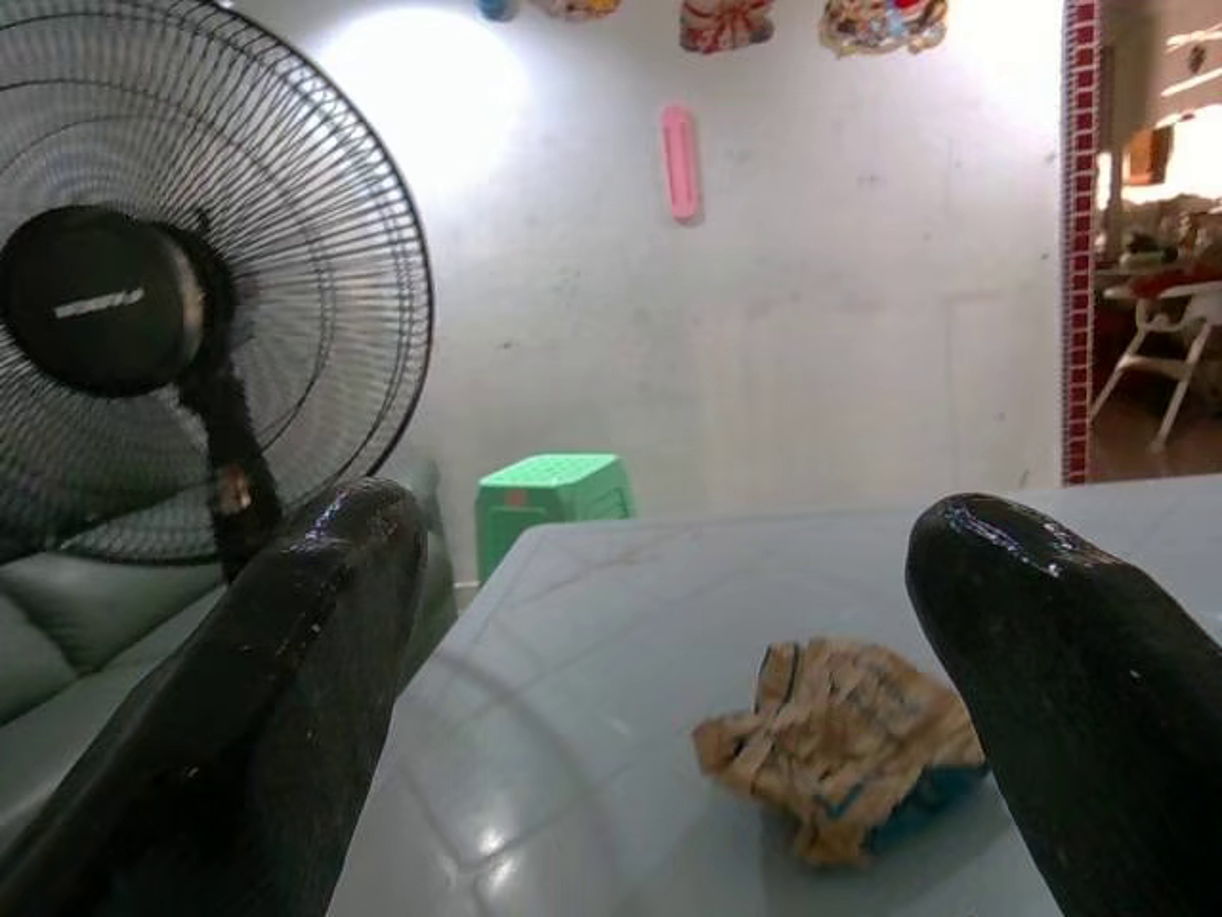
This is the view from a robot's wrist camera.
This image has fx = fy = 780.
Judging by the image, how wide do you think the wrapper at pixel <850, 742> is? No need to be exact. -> 99 mm
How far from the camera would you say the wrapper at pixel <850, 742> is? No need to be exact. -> 331 mm
